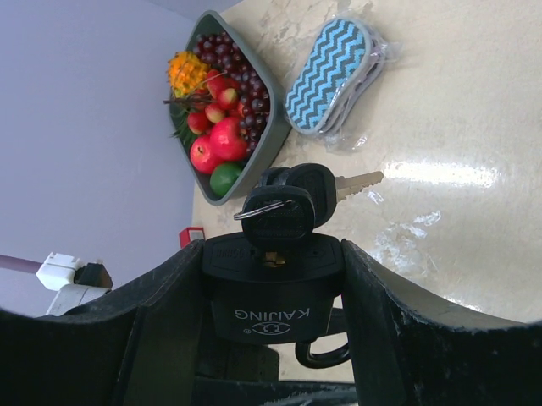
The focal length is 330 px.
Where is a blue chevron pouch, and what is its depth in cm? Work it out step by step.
Position in the image: (345, 61)
Endpoints: (294, 128), (368, 27)
Size in the image = sqrt((368 - 294)**2 + (128 - 27)**2) = 125 px
Physical size ~ 15.4 cm
Distance = focal length * physical size / size in the image = 330 * 15.4 / 125 = 40.7 cm
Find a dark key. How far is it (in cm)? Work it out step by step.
Position in the image: (284, 227)
Endpoints: (243, 218), (313, 218)
Size in the image = 313 - 243 = 70 px
Physical size ~ 2.5 cm
Distance = focal length * physical size / size in the image = 330 * 2.5 / 70 = 11.8 cm
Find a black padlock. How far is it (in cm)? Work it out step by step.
Position in the image: (272, 298)
Endpoints: (203, 287), (341, 289)
Size in the image = sqrt((341 - 203)**2 + (289 - 287)**2) = 138 px
Physical size ~ 5.4 cm
Distance = focal length * physical size / size in the image = 330 * 5.4 / 138 = 12.9 cm
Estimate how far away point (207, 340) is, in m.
0.209
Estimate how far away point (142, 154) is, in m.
0.746
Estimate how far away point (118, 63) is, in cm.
68.7
